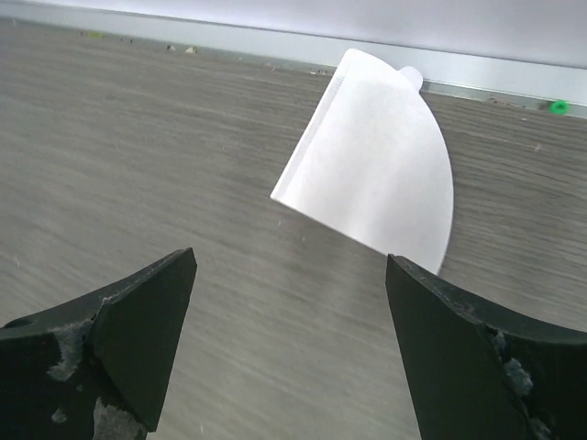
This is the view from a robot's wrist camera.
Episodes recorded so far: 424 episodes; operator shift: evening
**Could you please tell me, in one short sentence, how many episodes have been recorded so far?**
So far, 424 episodes have been recorded.

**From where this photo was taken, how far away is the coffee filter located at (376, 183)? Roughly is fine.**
0.23 m from the camera.

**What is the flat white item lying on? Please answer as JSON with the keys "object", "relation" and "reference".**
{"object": "flat white item", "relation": "on", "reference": "grey wood-grain surface"}

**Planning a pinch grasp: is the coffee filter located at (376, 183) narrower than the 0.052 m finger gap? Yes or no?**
no

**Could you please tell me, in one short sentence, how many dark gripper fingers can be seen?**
There are two dark gripper fingers.

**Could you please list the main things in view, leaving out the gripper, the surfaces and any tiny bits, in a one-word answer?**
Filter

